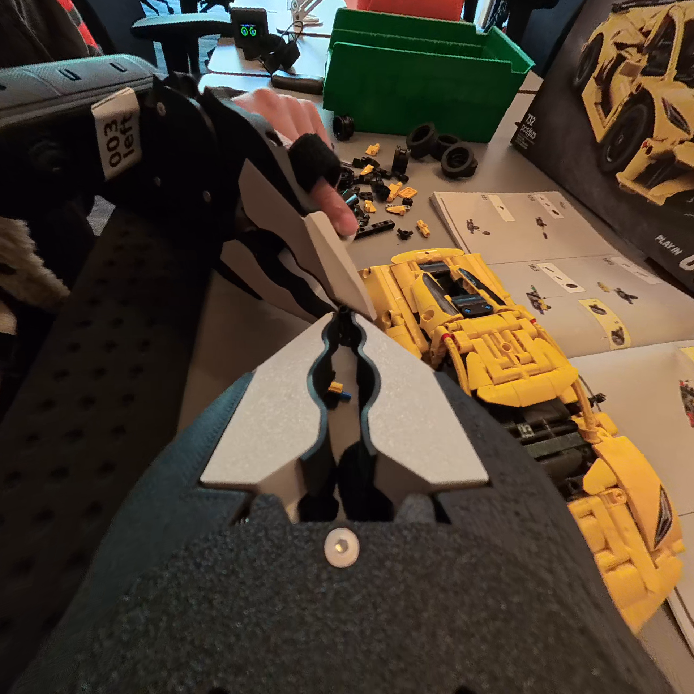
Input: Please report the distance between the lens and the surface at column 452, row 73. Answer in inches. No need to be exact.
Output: I'd estimate 16 inches.
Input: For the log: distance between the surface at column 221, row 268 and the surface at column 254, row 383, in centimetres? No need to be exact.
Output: Around 13 centimetres.
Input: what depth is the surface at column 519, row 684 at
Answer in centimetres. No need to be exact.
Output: Looks like 4 centimetres.
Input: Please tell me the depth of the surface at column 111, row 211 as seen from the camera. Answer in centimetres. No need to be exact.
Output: 31 centimetres, roughly.
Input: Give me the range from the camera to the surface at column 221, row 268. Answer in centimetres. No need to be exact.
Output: That's 19 centimetres.
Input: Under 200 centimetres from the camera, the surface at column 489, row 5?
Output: No
